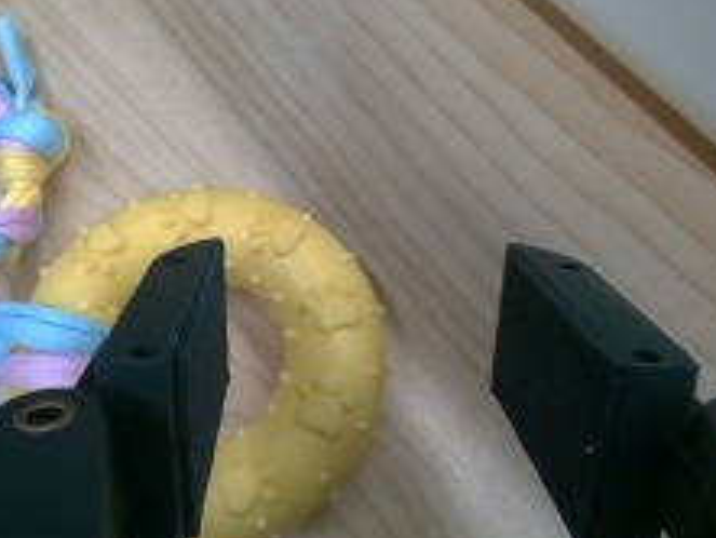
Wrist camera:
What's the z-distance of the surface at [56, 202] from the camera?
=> 15.4 cm
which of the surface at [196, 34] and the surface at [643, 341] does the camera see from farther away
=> the surface at [196, 34]
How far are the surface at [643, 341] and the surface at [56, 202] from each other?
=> 12.7 cm
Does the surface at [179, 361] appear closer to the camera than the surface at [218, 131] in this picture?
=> yes
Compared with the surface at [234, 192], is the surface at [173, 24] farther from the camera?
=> yes
